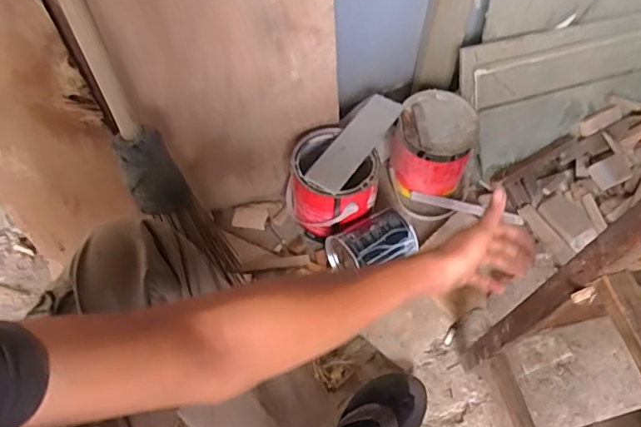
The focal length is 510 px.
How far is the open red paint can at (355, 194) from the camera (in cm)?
90.9
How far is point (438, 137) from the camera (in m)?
0.913
